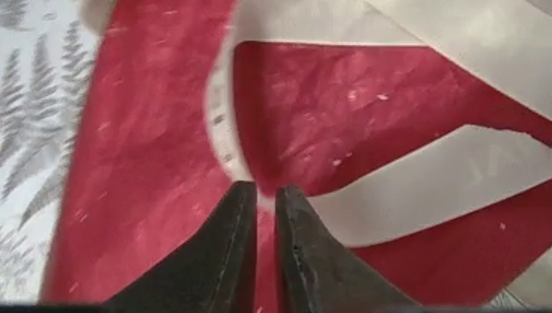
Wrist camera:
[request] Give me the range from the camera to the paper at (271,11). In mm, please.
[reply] About 200 millimeters
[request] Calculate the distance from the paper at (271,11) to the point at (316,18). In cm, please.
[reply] About 1.4 centimeters
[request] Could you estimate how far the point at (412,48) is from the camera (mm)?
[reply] About 191 millimeters
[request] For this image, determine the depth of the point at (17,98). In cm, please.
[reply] About 31.9 centimeters
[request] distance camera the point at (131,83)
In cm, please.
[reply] About 22.0 centimeters
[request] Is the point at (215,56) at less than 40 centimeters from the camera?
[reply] Yes
